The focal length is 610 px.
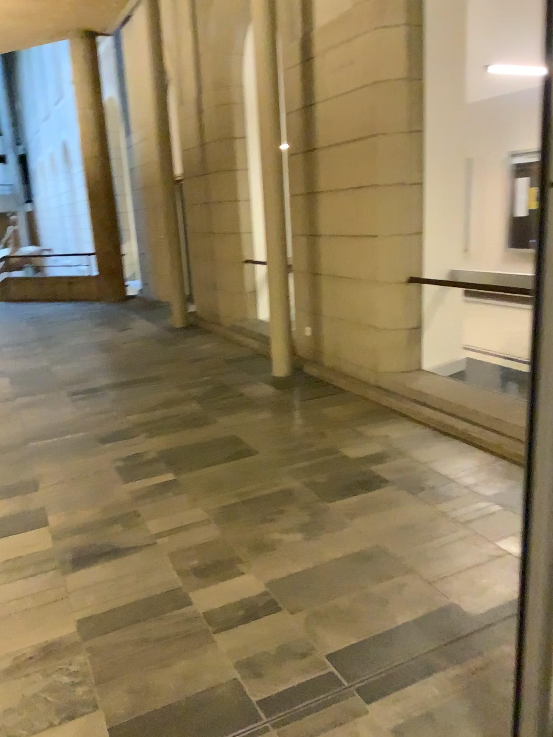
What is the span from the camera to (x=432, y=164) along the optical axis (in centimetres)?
487

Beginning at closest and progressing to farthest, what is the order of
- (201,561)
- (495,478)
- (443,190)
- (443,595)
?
(443,595)
(201,561)
(495,478)
(443,190)

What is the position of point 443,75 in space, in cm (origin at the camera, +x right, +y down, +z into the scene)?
(135, -229, 491)

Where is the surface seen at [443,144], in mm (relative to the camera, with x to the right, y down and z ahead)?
(1368, -1760, 4969)

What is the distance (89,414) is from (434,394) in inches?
107

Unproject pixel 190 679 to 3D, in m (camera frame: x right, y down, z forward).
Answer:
(-0.29, 1.09, 2.09)

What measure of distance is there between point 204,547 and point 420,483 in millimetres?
1292

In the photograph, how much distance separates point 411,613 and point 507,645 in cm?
35

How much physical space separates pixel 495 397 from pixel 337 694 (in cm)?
302

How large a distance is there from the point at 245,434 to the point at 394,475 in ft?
3.86

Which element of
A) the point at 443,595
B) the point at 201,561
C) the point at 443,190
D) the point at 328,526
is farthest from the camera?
the point at 443,190

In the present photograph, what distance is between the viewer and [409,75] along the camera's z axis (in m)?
4.72

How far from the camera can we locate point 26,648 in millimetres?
2283

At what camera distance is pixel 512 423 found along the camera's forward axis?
4066 millimetres

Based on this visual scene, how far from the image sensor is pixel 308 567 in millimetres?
2713

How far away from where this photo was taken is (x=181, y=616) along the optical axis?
7.93ft

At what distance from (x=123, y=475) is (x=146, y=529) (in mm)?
731

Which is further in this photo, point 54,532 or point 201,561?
point 54,532

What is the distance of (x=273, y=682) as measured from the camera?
2.06 m

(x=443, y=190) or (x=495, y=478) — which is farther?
(x=443, y=190)

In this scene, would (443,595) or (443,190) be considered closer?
(443,595)

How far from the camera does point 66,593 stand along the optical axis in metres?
2.60

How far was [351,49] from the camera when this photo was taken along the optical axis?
15.8 ft
